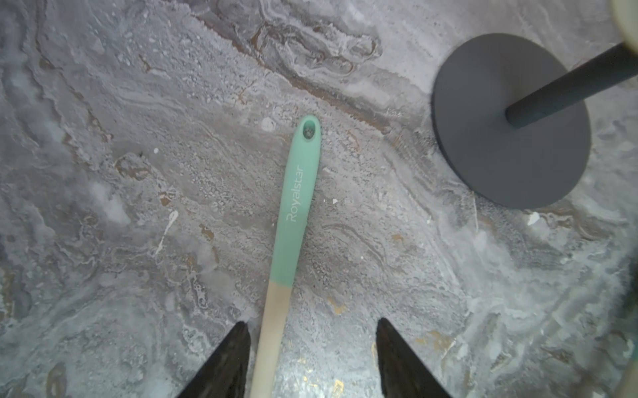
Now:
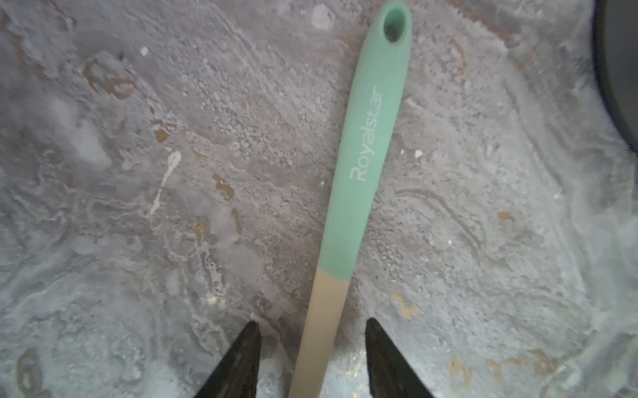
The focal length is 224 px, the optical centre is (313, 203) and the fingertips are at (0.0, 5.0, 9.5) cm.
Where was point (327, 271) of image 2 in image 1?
[276, 281]
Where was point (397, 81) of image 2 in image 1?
[312, 161]
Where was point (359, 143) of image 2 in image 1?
[291, 198]
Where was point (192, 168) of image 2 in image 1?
[185, 221]
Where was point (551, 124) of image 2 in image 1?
[417, 176]
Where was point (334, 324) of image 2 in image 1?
[283, 320]
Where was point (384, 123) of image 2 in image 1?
[306, 186]
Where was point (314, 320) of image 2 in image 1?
[268, 317]
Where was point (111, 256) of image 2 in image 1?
[126, 286]
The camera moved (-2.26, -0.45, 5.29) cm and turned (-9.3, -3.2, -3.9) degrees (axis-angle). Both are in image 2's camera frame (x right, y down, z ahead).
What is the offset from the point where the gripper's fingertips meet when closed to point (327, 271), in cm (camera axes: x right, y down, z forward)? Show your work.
Match in image 1: (276, 281)
Lens distortion: small
Without the rotation = (276, 281) rotated by (9.3, 3.2, 3.9) degrees = (286, 240)
Parallax in x = 286 - 327 = -41 px
Pixels from centre = 286 - 313 = -27 px
Depth = (focal length · move right - pixels from centre · move ahead) / parallax = (224 · (-2.26) - (-27) · 5.29) / (-41) = (-506.24 - (-142.83)) / (-41) = -363.41 / (-41) = 8.9 cm
Right of the camera ≈ 0.6 cm
Down from the camera ≈ 2.5 cm
Offset = (right, down, depth) - fingertips = (0.6, 2.5, 8.9) - (0.0, 5.0, 9.5) = (0.6, -2.5, -0.6) cm
If I closed now, would that point be between the fingertips? no
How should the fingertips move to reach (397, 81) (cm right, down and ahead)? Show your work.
Match in image 1: (312, 161)
Lens distortion: small
Without the rotation = (312, 161) rotated by (9.3, 3.2, 3.9) degrees = (329, 122)
Parallax in x = 329 - 397 = -68 px
Pixels from centre = 329 - 313 = 16 px
Depth = (focal length · move right - pixels from centre · move ahead) / parallax = (224 · (-2.26) - 16 · 5.29) / (-68) = (-506.24 - 84.64) / (-68) = -590.88 / (-68) = 8.7 cm
Right of the camera ≈ 3.3 cm
Down from the camera ≈ -4.5 cm
Offset = (right, down, depth) - fingertips = (3.3, -4.5, 8.7) - (0.0, 5.0, 9.5) = (3.3, -9.5, -0.8) cm
If I closed now, would that point be between the fingertips? no
